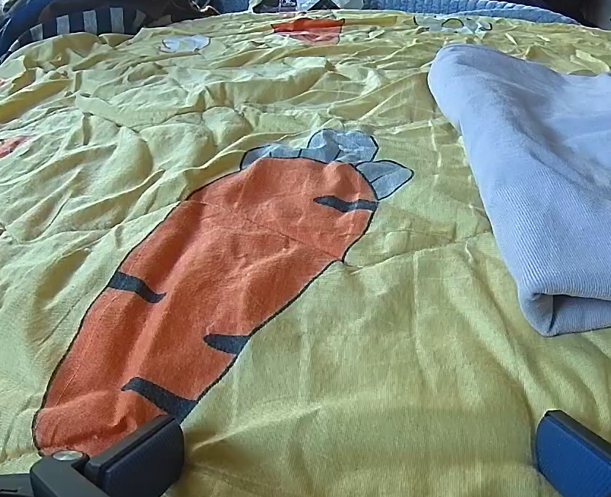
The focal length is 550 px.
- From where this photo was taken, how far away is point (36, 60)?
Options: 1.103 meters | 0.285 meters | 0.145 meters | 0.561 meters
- 0.561 meters
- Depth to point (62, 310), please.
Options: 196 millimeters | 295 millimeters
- 196 millimeters
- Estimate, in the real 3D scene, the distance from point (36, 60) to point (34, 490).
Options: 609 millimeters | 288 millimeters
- 609 millimeters
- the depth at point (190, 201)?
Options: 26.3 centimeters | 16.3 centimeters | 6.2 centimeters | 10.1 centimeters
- 26.3 centimeters
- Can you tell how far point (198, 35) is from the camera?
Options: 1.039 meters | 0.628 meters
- 0.628 meters
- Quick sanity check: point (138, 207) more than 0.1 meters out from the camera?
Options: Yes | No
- Yes
